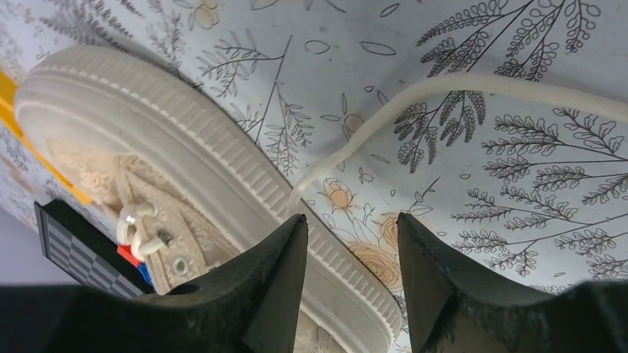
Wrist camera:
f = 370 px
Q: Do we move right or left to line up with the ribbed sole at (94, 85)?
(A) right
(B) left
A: B
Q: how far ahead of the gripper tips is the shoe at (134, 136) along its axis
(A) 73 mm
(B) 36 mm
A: B
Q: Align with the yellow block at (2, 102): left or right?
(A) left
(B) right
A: A
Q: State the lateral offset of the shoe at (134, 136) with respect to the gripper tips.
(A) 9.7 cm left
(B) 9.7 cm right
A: A
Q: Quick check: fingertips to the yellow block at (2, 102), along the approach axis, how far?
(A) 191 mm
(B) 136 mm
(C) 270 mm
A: B
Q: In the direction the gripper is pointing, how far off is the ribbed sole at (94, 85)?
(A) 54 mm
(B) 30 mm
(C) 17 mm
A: A
